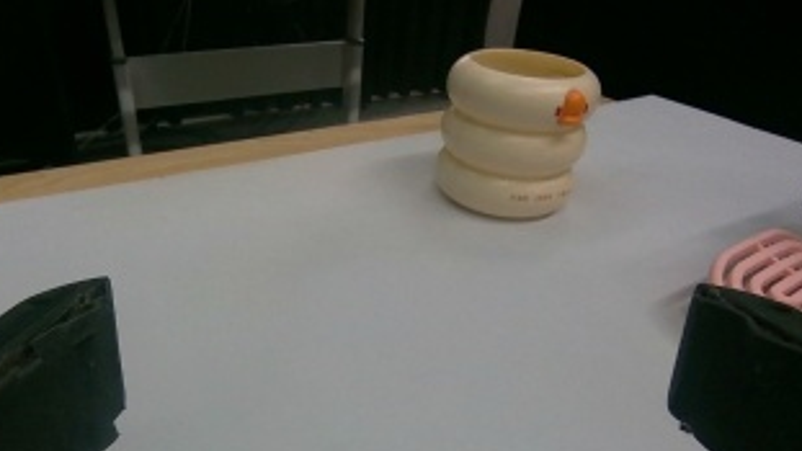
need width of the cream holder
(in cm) 9.6
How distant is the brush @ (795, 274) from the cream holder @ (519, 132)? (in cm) 17.2
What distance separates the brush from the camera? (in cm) 30.0
